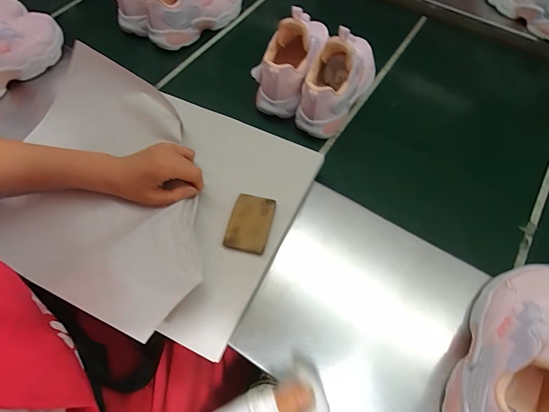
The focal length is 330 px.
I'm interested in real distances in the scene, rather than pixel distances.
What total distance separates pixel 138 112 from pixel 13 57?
0.767 ft

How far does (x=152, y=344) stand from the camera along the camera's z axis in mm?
414

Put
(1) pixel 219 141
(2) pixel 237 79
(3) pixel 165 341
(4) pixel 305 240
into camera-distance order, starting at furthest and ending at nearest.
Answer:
(4) pixel 305 240 → (2) pixel 237 79 → (1) pixel 219 141 → (3) pixel 165 341

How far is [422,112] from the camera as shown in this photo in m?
1.348

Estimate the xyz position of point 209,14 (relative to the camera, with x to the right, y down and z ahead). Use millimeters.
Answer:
(-120, -361, 627)

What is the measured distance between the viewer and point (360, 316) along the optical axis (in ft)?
3.772

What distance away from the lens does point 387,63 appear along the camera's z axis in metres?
0.587

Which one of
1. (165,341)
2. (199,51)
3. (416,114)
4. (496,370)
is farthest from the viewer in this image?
(416,114)

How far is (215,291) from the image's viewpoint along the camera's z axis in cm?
37.2

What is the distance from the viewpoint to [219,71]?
1043 mm

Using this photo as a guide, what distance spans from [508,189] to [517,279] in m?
1.298

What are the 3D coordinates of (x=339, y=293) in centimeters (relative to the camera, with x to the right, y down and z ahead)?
(24.5, 33.0, 120.4)

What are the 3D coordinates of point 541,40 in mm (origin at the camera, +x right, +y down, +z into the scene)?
(486, -300, 574)

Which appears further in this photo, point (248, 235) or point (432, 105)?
point (432, 105)

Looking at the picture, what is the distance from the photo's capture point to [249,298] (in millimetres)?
370

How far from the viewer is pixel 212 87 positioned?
3.488 ft

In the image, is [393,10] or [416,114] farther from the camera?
[416,114]

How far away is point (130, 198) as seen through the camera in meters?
0.409

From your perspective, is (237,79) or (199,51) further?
(237,79)

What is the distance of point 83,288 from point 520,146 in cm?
145.0

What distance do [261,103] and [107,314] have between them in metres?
0.376

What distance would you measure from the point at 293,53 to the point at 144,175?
349 mm

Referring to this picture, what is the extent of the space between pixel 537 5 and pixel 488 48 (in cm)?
13.9
